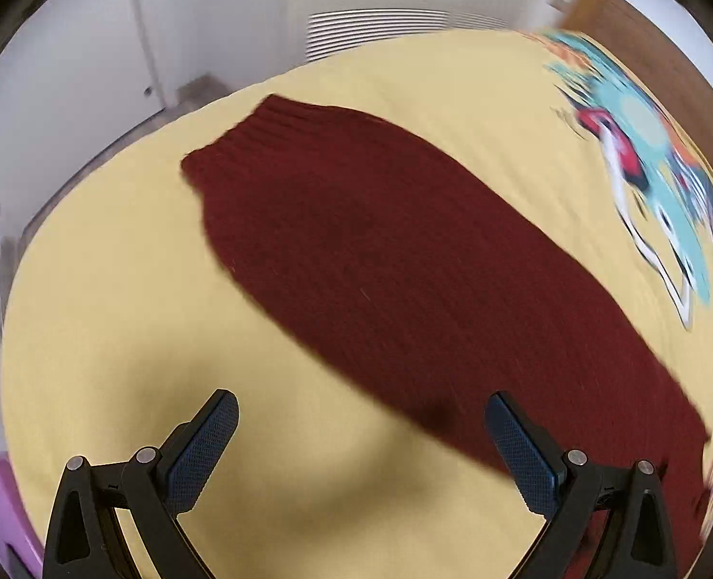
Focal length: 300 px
The surface at (343, 180) has a depth from the camera of 20.7 cm.
The photo places the surface at (594, 204) at a depth of 22.6 cm.
Along the camera's viewing axis, the surface at (567, 299) is 18.6 cm out.
Ranking the surface at (450, 454) and the surface at (595, 294) by depth, the farther comes out as the surface at (595, 294).
The distance between the lens and the surface at (333, 534) is 12.6 cm.
From the look of it, the surface at (346, 514) is 13.1 cm from the camera.
The surface at (567, 299) lies at a distance from the surface at (595, 294) of about 3.9 cm.
